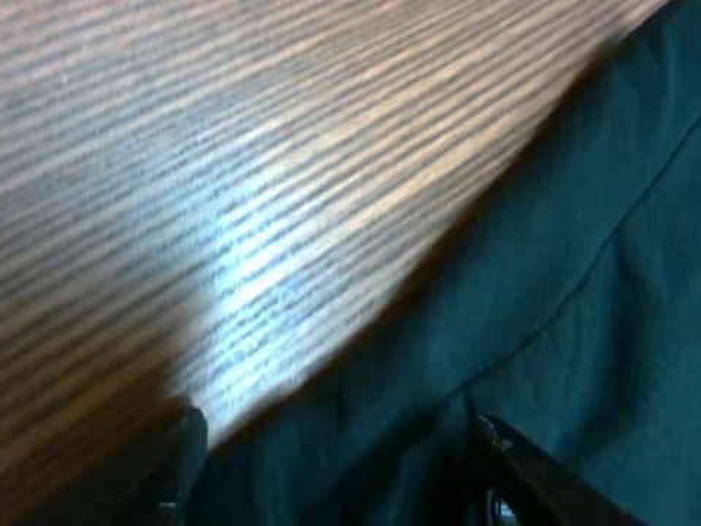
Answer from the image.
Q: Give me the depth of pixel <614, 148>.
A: Maybe 5.6 in.
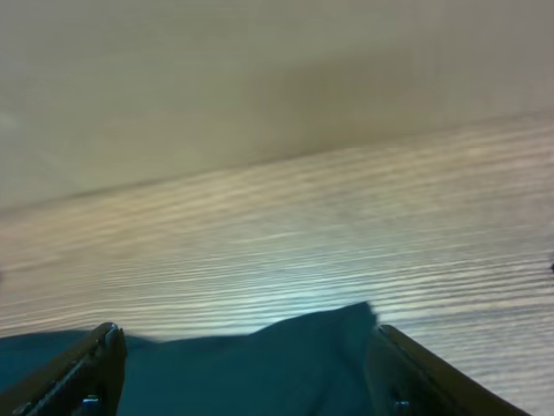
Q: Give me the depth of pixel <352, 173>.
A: Maybe 14.2 in.
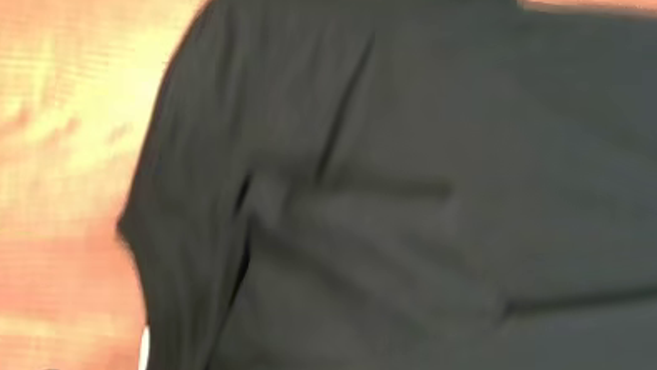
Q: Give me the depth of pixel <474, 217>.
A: Maybe 14.4 in.
